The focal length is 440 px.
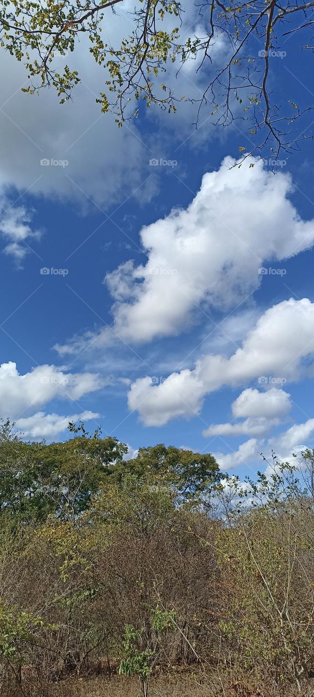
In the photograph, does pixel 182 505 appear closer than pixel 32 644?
No

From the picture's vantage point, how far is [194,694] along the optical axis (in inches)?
311

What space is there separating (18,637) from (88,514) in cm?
575

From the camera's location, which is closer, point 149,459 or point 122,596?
point 122,596

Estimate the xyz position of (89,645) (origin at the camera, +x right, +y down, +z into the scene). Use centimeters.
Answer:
(-176, 772, 1134)

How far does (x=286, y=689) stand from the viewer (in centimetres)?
448

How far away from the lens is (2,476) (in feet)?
73.5

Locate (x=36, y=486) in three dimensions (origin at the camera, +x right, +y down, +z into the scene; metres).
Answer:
(-6.46, 7.43, 23.47)

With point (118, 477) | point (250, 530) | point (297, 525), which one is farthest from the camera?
point (118, 477)

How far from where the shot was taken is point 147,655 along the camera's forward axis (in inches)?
283

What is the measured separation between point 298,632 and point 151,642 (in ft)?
20.5

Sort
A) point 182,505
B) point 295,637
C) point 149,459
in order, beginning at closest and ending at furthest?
point 295,637 < point 182,505 < point 149,459

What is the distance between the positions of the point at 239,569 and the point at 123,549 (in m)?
4.97

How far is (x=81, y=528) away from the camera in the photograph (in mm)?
12328

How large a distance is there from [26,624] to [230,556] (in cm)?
458

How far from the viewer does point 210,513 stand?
41.6ft

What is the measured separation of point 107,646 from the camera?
10656mm

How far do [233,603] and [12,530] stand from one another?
42.9 feet

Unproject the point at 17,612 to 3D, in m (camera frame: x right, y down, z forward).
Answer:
(-2.51, 4.77, 7.87)

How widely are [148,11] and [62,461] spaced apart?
22.8 metres

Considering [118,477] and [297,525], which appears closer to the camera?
[297,525]

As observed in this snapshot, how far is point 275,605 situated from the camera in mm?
4676

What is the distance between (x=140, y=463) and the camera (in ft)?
87.1
